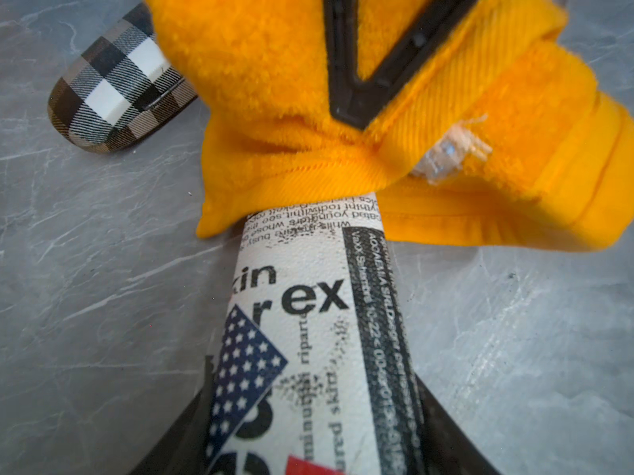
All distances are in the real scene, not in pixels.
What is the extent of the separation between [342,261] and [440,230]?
2.79 inches

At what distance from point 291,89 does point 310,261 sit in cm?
5.2

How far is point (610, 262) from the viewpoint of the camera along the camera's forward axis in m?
0.137

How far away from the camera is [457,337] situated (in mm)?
134

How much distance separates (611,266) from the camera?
137mm

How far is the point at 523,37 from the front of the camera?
72 millimetres

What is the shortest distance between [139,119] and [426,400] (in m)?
0.196

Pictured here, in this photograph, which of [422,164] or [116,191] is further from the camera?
[116,191]

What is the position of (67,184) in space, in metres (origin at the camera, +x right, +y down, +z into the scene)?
(-0.166, -0.033, 0.176)

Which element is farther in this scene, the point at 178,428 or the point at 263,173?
the point at 263,173

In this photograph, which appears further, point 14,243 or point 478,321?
point 14,243

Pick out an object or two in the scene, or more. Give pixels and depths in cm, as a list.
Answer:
- eyeglass case (314,329): 7.4 cm
- orange cloth (437,143): 8.4 cm

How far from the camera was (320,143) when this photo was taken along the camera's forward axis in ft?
0.314

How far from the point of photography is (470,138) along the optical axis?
83 mm

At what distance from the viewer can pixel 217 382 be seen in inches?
3.02

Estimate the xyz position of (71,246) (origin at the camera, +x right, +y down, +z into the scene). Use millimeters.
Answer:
(-152, 5, 164)

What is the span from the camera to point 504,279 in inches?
5.47

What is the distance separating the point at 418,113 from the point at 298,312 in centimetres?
6.9
